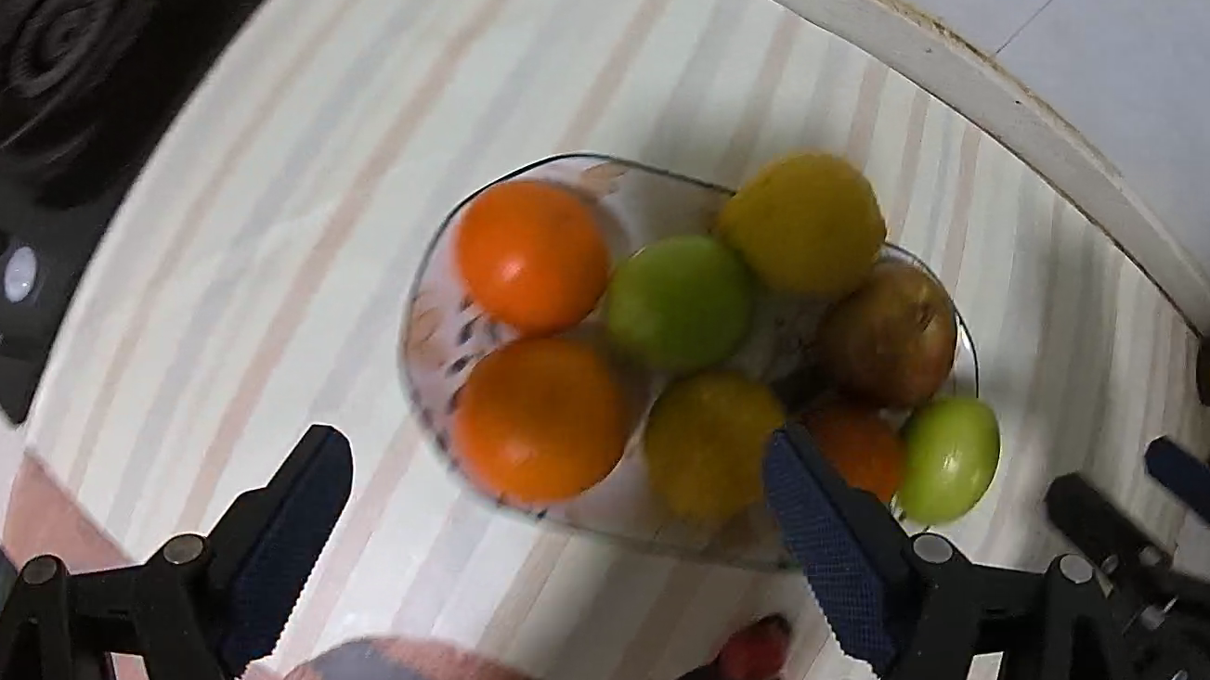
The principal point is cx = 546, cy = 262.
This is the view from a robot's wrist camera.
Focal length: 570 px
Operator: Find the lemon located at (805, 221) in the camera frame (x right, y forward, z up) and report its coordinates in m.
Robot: [0.091, 0.192, 0.018]
